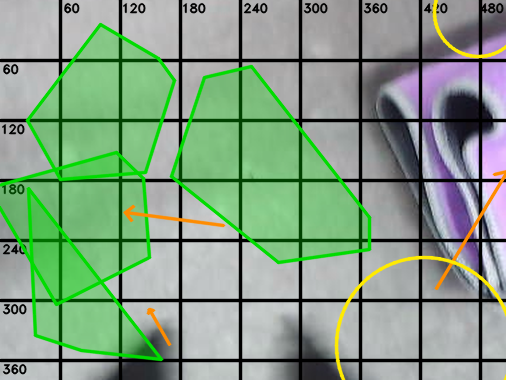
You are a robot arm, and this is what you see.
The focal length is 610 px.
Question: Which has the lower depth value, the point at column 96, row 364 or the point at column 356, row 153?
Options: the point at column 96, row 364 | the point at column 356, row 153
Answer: the point at column 96, row 364

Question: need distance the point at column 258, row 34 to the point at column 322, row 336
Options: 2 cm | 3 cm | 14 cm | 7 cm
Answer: 14 cm

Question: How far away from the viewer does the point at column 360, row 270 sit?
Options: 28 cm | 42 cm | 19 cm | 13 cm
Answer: 28 cm

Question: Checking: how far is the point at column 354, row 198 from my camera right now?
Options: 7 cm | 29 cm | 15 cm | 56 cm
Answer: 29 cm

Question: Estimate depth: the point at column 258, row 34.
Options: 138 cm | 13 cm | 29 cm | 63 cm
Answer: 29 cm

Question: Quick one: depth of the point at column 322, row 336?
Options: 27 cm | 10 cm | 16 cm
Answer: 27 cm

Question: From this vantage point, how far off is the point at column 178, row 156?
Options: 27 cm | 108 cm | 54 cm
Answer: 27 cm

